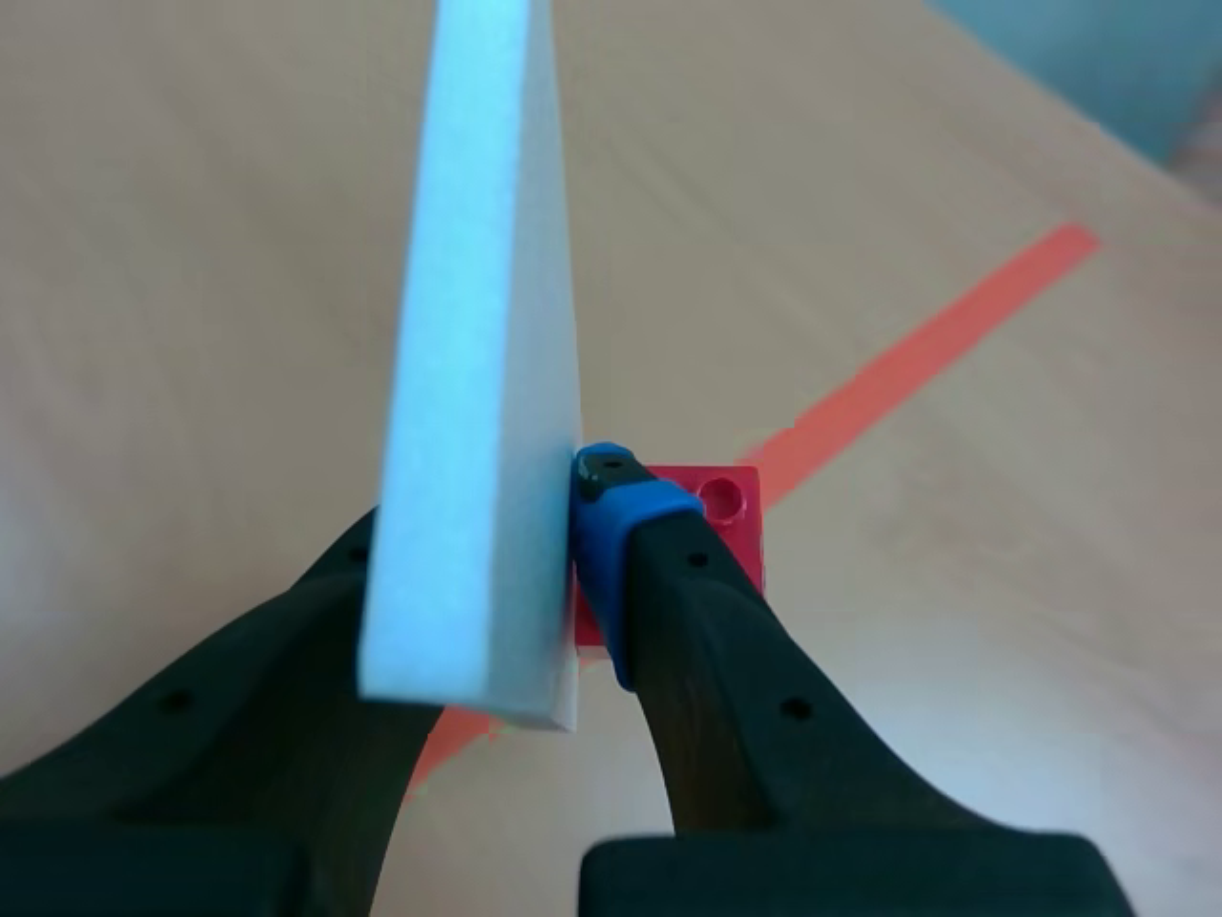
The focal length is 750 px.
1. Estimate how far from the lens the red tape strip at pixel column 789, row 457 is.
~275 mm.
